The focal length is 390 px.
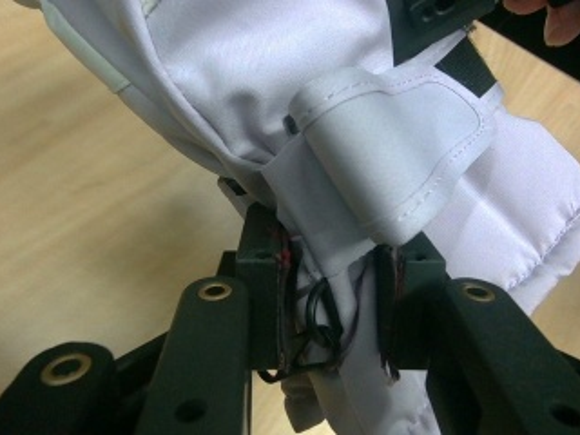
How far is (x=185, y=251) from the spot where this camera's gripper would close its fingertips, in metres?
0.142

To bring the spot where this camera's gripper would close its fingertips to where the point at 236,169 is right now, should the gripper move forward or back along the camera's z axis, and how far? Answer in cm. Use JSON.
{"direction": "back", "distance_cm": 2.4}

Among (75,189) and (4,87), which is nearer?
(75,189)

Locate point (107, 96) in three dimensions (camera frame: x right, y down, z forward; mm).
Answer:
(-132, -87, 280)

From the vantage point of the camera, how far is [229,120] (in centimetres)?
8.5

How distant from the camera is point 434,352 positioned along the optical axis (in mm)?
77

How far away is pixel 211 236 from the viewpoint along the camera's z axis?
0.794ft

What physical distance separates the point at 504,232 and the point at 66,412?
9.8 centimetres

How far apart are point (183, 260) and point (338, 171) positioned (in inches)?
6.94

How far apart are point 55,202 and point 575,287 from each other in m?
0.349

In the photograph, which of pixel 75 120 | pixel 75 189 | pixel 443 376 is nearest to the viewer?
pixel 443 376

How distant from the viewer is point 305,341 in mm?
91

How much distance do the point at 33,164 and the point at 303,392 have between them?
0.228m

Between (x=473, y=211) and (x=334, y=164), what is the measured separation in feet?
0.149

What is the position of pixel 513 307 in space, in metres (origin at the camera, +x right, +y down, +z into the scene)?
(0.039, 0.016, 0.069)

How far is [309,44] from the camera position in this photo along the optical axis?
0.087m

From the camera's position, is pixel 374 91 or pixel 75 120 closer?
pixel 374 91

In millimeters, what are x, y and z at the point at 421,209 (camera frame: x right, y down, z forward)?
(25, -2, 75)

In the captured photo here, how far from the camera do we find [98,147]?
25.8 cm

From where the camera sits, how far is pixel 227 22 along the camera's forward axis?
0.268 feet

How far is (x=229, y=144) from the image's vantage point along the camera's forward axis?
3.42 inches

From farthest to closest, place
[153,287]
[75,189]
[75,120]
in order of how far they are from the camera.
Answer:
[75,120], [75,189], [153,287]

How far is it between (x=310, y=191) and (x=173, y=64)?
0.128ft

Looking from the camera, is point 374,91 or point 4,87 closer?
point 374,91

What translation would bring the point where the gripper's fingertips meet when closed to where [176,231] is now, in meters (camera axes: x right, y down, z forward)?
(-0.078, 0.002, 0.127)

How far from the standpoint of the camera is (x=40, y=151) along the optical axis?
0.817 ft

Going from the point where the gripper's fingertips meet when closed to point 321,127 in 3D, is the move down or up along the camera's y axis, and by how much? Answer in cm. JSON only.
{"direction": "up", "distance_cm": 2.3}
